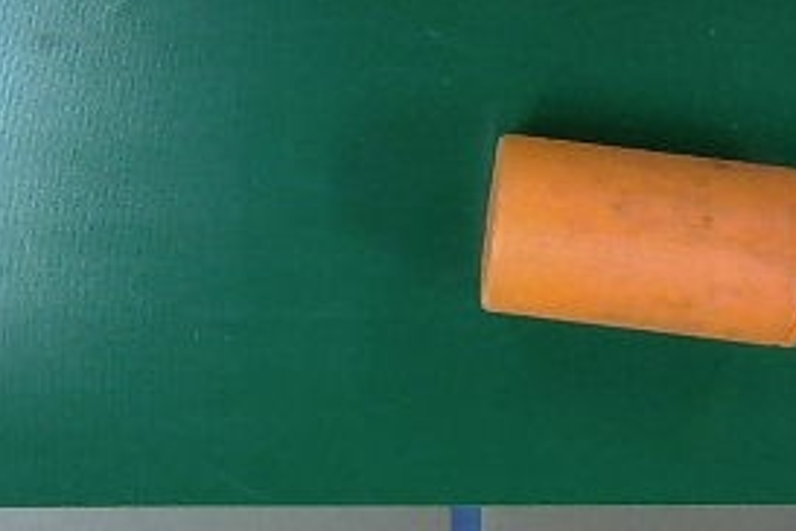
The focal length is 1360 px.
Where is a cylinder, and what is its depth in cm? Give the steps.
Position in the image: (607, 237)
Edge pixels: (645, 328), (666, 157)
Size in pixels = √((666 − 645)² + (328 − 157)²) = 172 px
Real size ≈ 4.4 cm
Depth = focal length × real size / size in pixels = 1360 × 4.4 / 172 = 34.8 cm
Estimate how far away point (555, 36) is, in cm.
35.6
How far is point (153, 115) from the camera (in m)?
0.360
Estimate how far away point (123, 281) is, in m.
0.368
